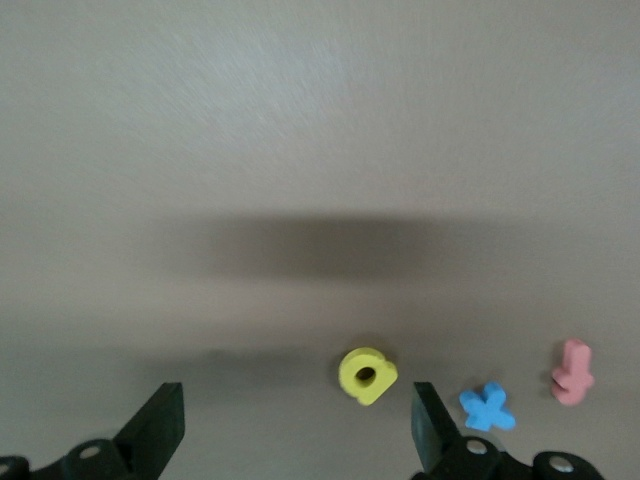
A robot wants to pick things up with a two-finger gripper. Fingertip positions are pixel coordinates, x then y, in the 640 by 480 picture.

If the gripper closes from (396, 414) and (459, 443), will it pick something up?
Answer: No

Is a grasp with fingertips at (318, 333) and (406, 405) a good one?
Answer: Yes

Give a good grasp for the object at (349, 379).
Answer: [[320, 382], [414, 356]]

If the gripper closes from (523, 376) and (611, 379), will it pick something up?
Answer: Yes

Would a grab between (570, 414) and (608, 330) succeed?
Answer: No

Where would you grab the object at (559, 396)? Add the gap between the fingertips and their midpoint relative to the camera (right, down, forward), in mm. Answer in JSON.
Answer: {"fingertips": [[537, 361], [603, 378]], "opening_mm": 39, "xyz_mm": [131, 66, 203]}

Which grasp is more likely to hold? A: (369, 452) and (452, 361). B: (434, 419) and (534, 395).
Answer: B

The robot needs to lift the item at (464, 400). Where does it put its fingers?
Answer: [[443, 422], [525, 393]]

